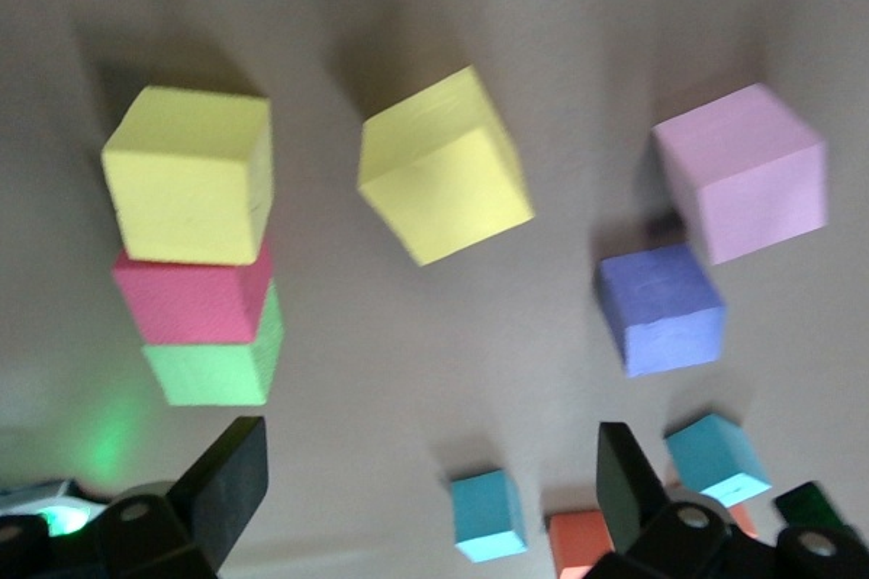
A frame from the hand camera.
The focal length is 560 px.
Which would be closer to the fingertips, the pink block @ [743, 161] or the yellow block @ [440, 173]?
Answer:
the yellow block
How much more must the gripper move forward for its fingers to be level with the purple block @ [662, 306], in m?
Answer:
approximately 0.186 m
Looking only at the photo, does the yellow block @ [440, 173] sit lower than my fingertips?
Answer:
no
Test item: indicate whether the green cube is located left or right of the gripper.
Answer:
left
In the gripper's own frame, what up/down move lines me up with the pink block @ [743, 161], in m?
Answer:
up: 0.089 m
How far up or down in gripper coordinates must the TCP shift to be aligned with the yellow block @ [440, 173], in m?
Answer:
up: 0.083 m
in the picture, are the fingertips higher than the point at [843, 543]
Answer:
yes
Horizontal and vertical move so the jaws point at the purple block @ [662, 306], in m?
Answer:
right: 0.130 m and up: 0.003 m
